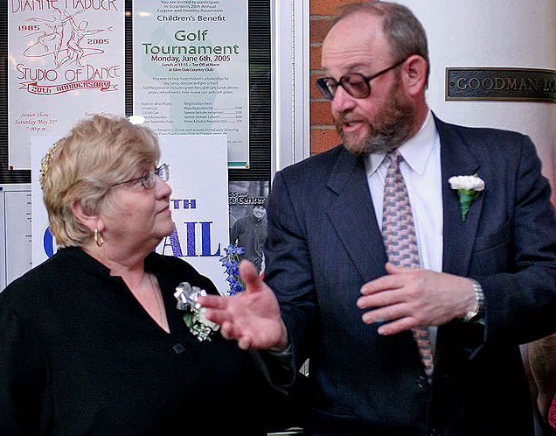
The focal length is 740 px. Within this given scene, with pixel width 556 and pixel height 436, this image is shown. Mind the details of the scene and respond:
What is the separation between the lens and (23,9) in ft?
10.5

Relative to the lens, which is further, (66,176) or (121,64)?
(121,64)

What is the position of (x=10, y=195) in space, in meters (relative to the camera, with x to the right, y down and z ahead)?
(-1.17, -0.10, 3.24)

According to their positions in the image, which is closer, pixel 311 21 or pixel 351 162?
pixel 351 162

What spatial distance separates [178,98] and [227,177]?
1.33 ft

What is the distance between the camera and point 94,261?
2157mm

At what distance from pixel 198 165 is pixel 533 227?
162 centimetres

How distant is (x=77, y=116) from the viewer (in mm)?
3234

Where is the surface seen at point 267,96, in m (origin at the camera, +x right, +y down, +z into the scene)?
(-0.05, -0.53, 3.27)

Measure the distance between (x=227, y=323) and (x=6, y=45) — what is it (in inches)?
80.8

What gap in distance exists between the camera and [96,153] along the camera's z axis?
7.05 ft

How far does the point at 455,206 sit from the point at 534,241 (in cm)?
22

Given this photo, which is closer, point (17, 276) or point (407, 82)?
point (407, 82)

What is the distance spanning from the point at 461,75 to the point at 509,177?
1.02 m

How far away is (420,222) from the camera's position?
2.06 m

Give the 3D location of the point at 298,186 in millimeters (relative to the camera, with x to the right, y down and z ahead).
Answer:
(60, -91, 2189)

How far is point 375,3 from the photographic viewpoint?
214 cm

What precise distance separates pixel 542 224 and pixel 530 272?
6.0 inches

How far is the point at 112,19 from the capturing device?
3236mm

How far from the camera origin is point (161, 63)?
3.24 metres

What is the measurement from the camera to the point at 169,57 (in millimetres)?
3243
